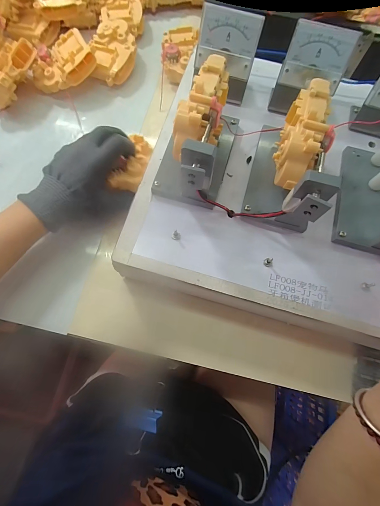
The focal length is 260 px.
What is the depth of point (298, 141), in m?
0.21
